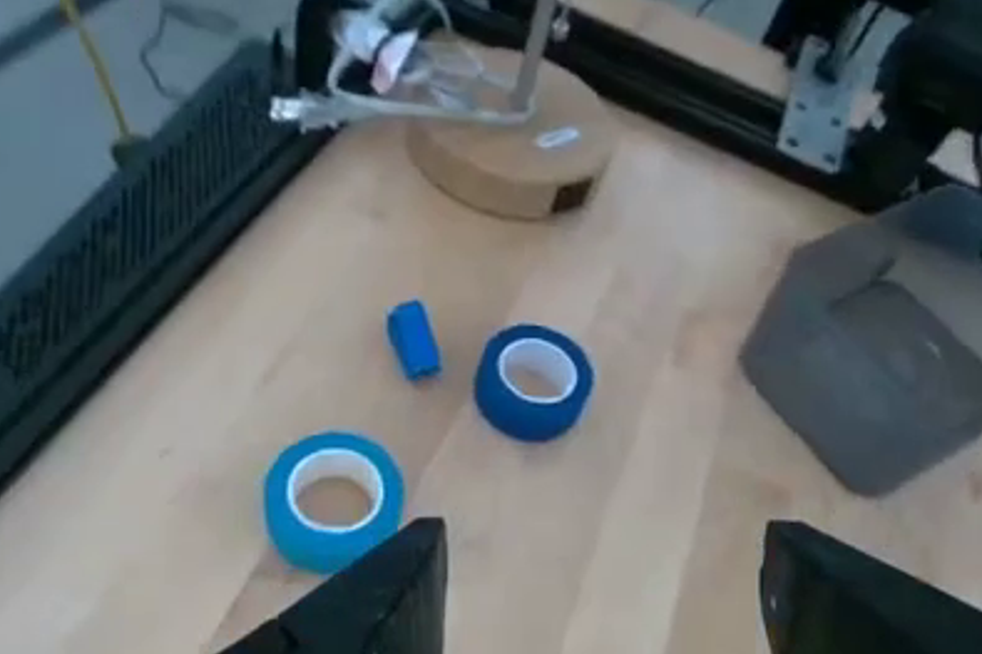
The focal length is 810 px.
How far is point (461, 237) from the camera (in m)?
0.508
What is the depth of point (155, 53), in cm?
186.8
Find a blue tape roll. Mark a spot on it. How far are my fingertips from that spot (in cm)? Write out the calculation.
Where the fingertips would meet: pixel (598, 545), depth: about 11.0 cm
Blue tape roll: pixel (321, 548), depth: about 35.0 cm
Forward = object depth - fingertip depth = 35.0 - 11.0 = 24.0 cm
Right of the fingertips: about -9.8 cm
Down from the fingertips: about 4.4 cm
Distance = sqrt(forward^2 + right^2 + down^2) = sqrt(24.0^2 + (-9.8)^2 + 4.4^2) = 26.3 cm
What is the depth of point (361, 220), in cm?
49.7
